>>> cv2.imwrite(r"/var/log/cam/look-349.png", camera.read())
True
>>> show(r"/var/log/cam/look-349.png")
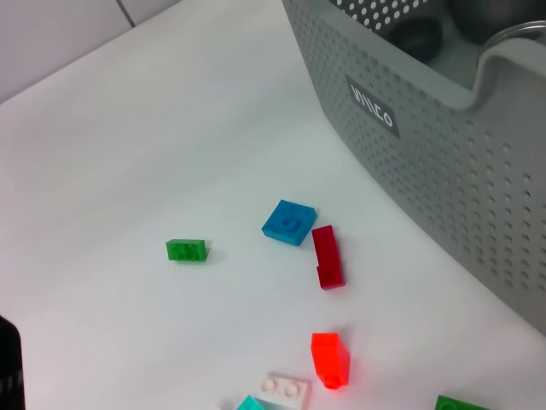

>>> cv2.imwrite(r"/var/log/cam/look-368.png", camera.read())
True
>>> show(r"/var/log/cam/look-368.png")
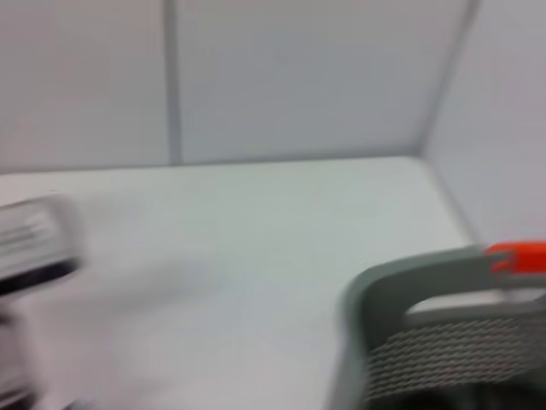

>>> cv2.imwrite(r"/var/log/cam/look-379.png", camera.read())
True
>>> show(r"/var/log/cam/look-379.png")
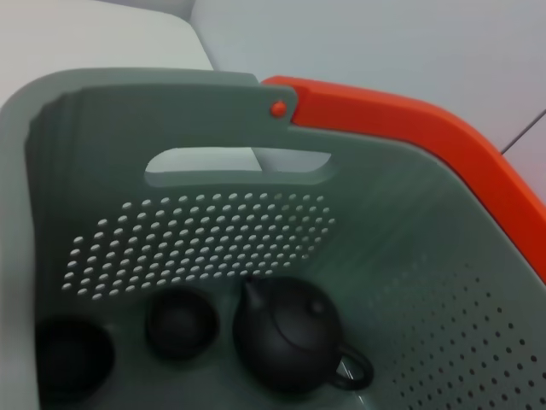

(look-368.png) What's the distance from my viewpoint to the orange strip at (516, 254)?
Looks like 35.3 cm.

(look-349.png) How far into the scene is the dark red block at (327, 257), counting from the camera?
It's about 36.7 cm away.

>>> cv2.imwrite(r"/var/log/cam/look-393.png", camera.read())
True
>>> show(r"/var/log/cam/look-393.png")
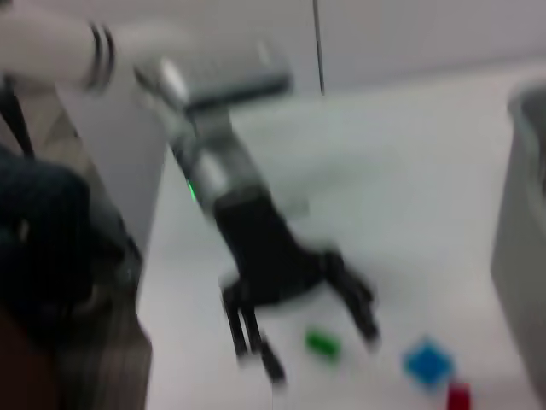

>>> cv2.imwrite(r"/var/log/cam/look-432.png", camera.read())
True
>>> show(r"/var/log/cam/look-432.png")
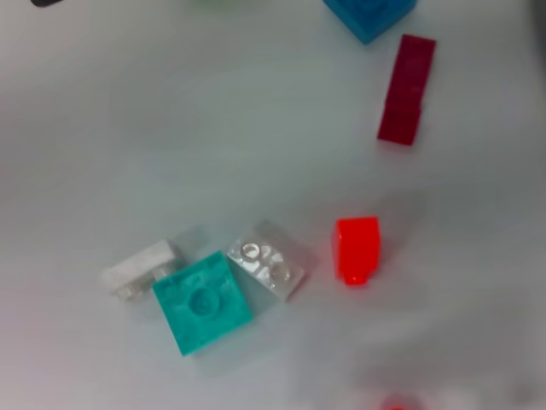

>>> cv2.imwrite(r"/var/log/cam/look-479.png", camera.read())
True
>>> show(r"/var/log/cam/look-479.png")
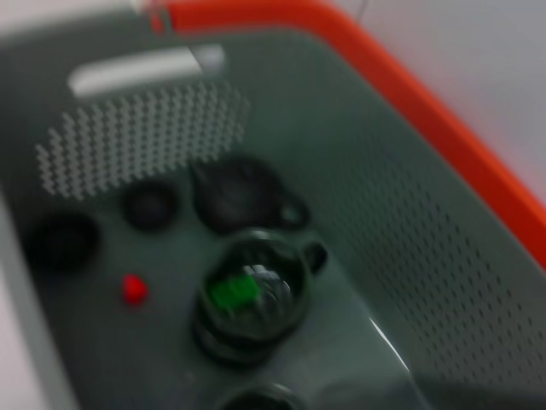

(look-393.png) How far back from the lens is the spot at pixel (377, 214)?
The camera is 57.3 cm from the spot at pixel (377, 214).

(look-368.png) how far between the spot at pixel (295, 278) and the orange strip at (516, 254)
I'd say 25.7 cm.

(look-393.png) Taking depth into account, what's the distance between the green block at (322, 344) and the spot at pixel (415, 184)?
approx 24.1 cm

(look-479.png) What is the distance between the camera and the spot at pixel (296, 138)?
That's 44.8 cm.

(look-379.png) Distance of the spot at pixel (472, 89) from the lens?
It's roughly 33.5 cm from the lens.

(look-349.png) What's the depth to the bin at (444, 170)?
Roughly 26.5 cm from the viewpoint.

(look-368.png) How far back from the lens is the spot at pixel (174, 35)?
56.0 cm or so.

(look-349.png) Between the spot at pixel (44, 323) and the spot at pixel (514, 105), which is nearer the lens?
Closer: the spot at pixel (514, 105)

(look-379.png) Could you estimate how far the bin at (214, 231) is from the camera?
31.4 cm, roughly.

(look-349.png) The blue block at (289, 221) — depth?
I'd estimate 40.0 cm.

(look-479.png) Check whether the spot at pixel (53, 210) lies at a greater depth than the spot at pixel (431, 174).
yes

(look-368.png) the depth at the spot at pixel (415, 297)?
35.9 cm or so.

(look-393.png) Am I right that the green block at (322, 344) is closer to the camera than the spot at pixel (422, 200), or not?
yes

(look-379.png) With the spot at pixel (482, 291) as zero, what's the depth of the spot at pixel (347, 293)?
Roughly 9.0 cm farther from the camera.

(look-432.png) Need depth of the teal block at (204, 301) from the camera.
Depth: 21.3 cm.

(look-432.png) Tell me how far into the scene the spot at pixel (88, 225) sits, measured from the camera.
23.0 cm or so.

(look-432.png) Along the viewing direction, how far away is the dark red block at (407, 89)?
Depth: 23.2 cm.

